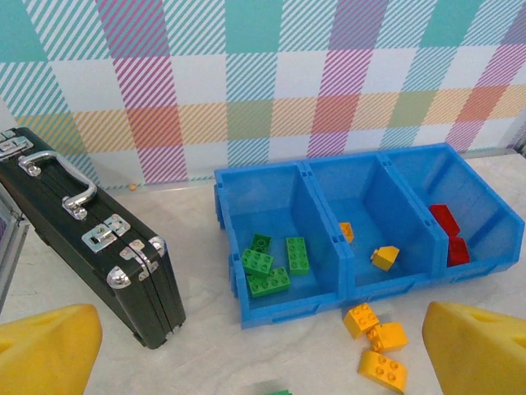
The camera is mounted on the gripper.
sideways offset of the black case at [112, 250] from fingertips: 14.0 centimetres to the left
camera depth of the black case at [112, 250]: 30.6 centimetres
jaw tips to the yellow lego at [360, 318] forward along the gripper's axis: 26.8 centimetres
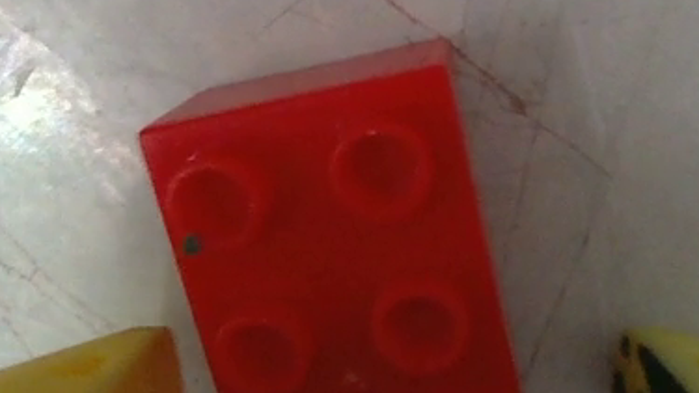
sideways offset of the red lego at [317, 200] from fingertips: 0.8 centimetres to the left
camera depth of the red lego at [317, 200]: 7.3 centimetres
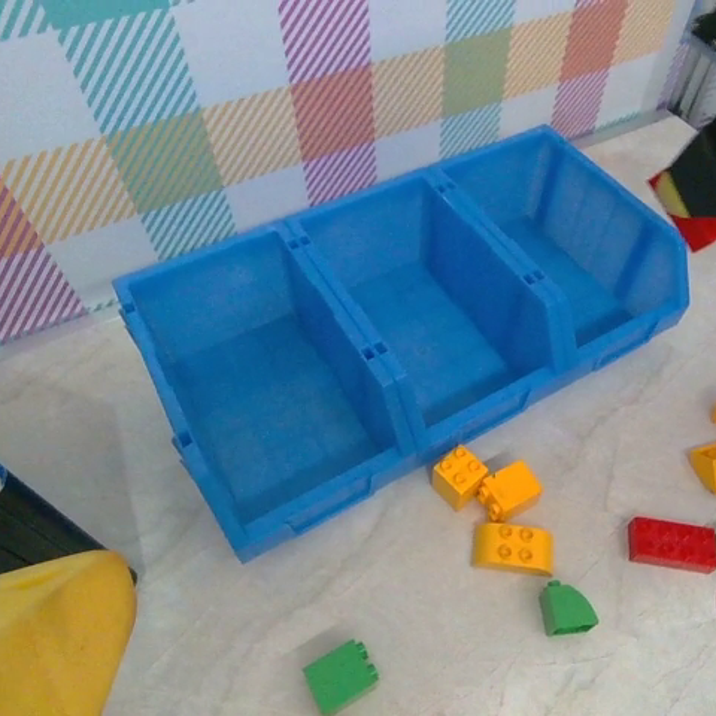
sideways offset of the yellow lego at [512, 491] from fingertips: 7.4 centimetres to the right
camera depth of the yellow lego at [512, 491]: 46.8 centimetres
